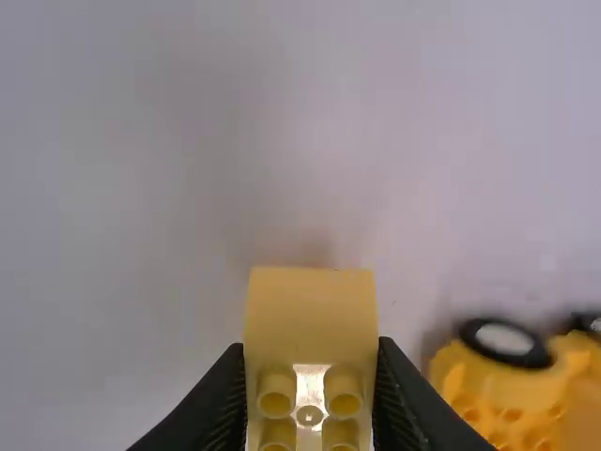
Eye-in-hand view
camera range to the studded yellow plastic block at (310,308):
87 millimeters
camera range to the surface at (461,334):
125 millimeters
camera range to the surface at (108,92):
93 millimeters
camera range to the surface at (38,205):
97 millimeters
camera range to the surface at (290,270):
95 millimeters
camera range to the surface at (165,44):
93 millimeters
